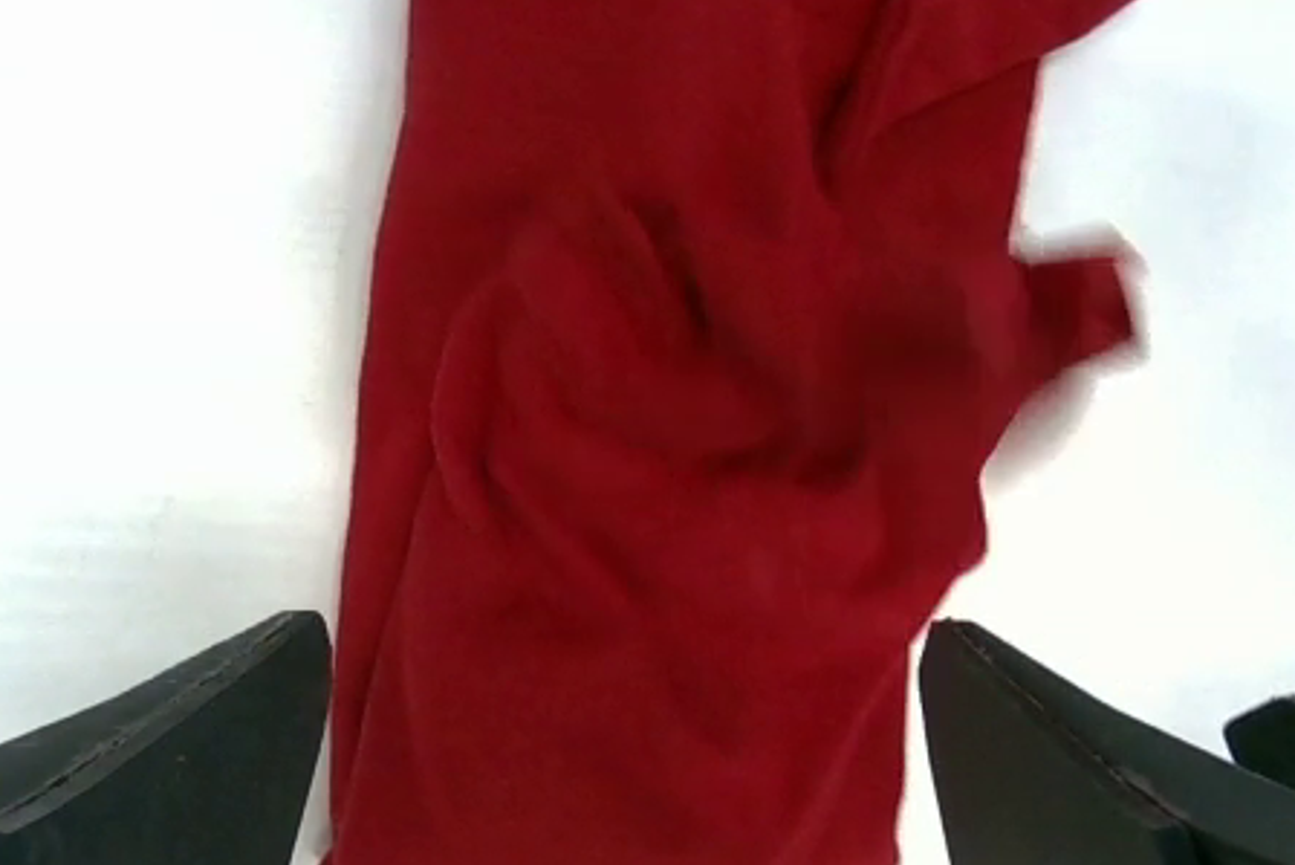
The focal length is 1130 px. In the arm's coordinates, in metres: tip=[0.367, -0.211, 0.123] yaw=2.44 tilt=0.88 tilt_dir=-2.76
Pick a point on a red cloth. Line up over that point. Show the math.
Red cloth: pixel (709, 342)
Where the gripper would land: (438, 557)
Offset right in the picture ≈ 0.050 m
Offset up in the picture ≈ 0.040 m
Picture right, in the arm's axes = (cos(yaw), sin(yaw)) = (cos(2.44), sin(2.44)) = (-0.764, 0.645)
Picture up, in the arm's axes = (-sin(yaw), cos(yaw)) = (-0.645, -0.764)
Move = offset right · picture right + offset up · picture up = 0.050 · (-0.764, 0.645) + 0.040 · (-0.645, -0.764) = (-0.064, 0.002) m
Goal = tip + move = (0.367, -0.211) + (-0.064, 0.002) = (0.303, -0.209) m
Length of the move = √((-0.064)² + 0.002²) = 0.064 m
Lined up to begin with (within 0.02 m)? 0.064 ≥ 0.02, so no
